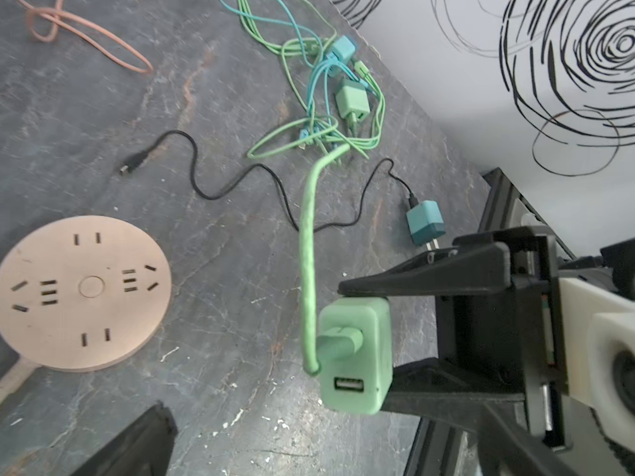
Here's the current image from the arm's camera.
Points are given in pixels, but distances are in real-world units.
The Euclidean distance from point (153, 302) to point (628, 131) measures 68.5 centimetres.
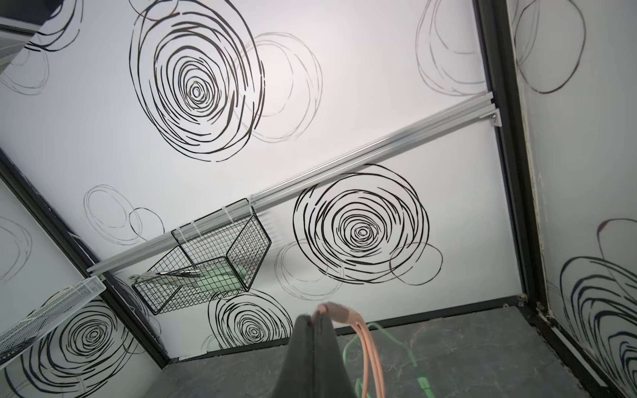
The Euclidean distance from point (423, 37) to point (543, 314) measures 59.9 centimetres.
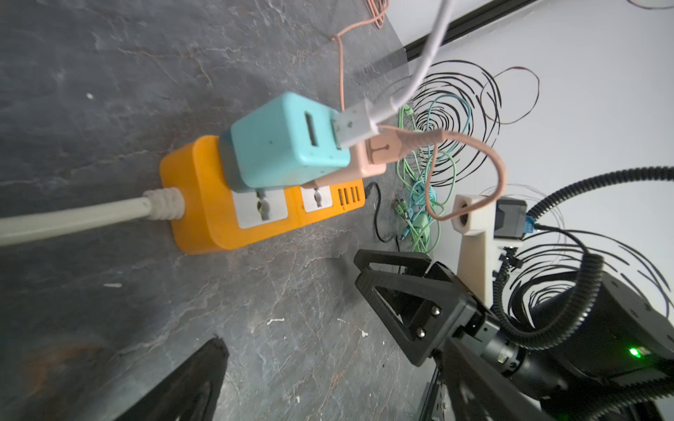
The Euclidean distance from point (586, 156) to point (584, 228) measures 14.3 centimetres.
